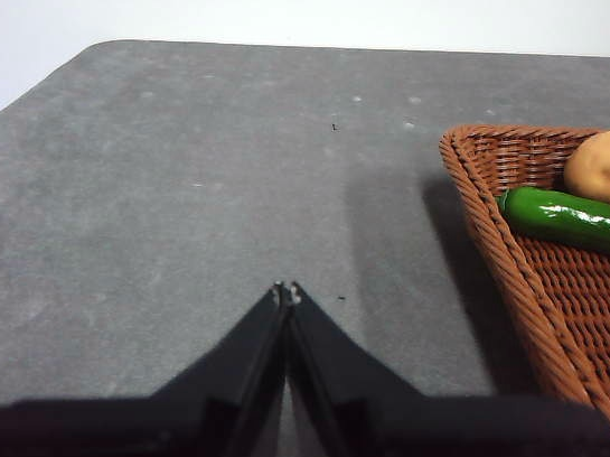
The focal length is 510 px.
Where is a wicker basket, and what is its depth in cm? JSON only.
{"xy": [546, 309], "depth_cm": 21.9}
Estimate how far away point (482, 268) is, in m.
0.337
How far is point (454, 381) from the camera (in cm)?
26.1
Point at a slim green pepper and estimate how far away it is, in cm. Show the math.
Location: (569, 218)
Edge pixels: (562, 243), (574, 196)
Size in the image = √((574 - 562)² + (243 - 196)²) = 49 px
Physical size ≈ 3.1 cm
Distance from the camera = focal length · physical size / size in the image = 510 · 3.1 / 49 = 32.3 cm
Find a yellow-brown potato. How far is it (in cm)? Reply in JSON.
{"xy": [608, 167], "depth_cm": 32.5}
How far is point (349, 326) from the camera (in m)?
0.291
